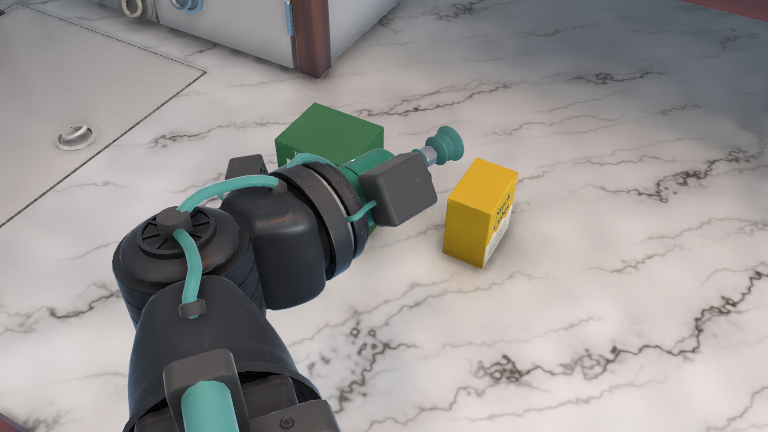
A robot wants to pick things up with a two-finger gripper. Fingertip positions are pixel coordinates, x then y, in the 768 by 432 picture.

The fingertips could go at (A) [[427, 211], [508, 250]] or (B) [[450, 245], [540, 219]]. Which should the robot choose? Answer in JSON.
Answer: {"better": "A", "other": "slips"}

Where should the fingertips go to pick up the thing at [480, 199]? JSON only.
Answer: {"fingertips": [[434, 194], [527, 228]]}

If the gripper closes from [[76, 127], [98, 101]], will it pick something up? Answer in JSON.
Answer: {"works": false, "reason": "misses"}

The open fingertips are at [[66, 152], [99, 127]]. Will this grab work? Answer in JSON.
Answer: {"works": true}

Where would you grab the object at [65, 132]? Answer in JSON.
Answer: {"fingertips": [[59, 151], [87, 122]]}

